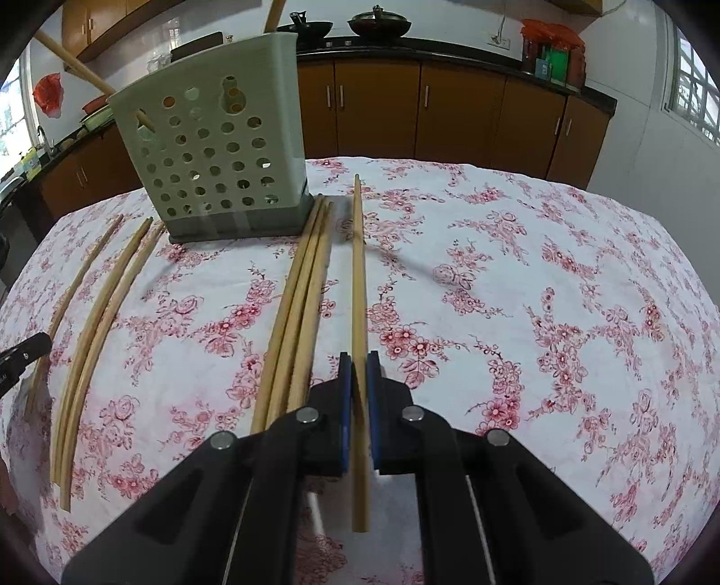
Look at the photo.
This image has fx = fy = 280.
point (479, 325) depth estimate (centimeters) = 15
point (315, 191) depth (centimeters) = 24
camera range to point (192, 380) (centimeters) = 13
